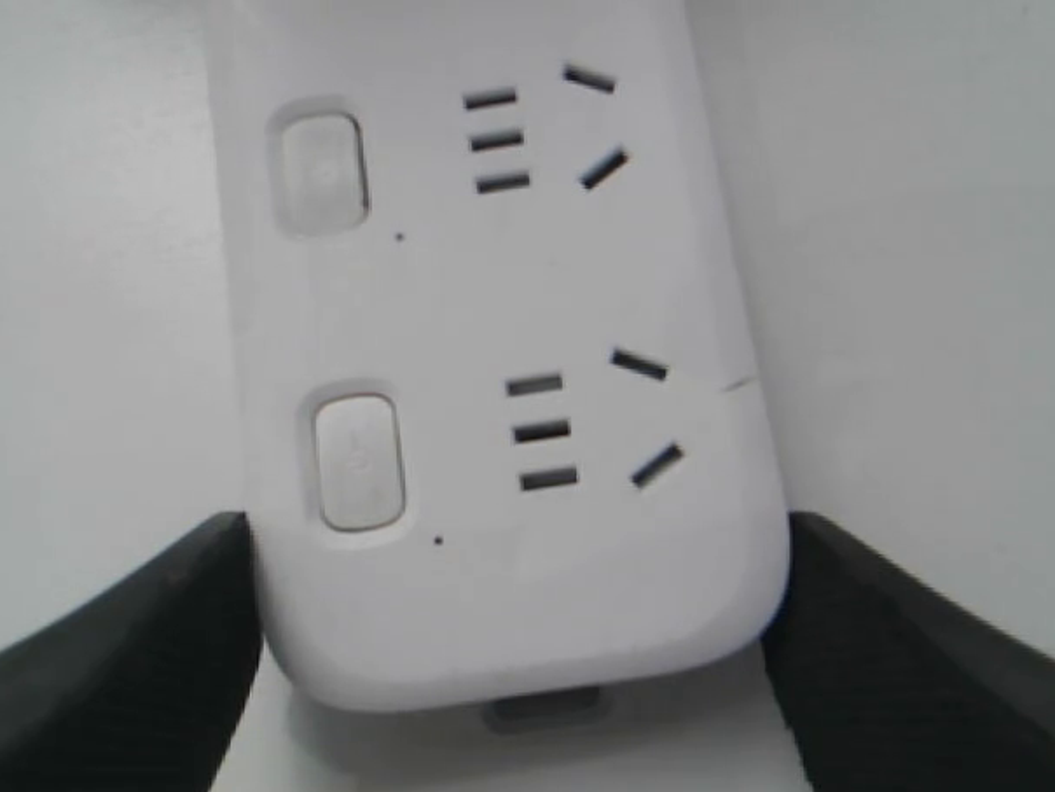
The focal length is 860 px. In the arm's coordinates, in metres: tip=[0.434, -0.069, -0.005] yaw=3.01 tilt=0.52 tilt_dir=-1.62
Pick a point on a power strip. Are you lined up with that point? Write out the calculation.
Power strip: pixel (498, 576)
Going straight down, the gripper lands at: (523, 610)
Gap right in the image ≈ -0.003 m
Gap up in the image ≈ 0.006 m
Image right, in the arm's axes = (cos(yaw), sin(yaw)) = (cos(3.01), sin(3.01)) = (-0.991, 0.131)
Image up, in the arm's axes = (-sin(yaw), cos(yaw)) = (-0.131, -0.991)
Move = gap right × image right + gap up × image up = -0.003 × (-0.991, 0.131) + 0.006 × (-0.131, -0.991) = (0.002, -0.006) m
New position = tip + move = (0.434, -0.069) + (0.002, -0.006) = (0.436, -0.075) m
Length of the move = √(0.002² + (-0.006)²) = 0.006 m
Lined up (within 0.02 m)? 0.006 < 0.02, so yes
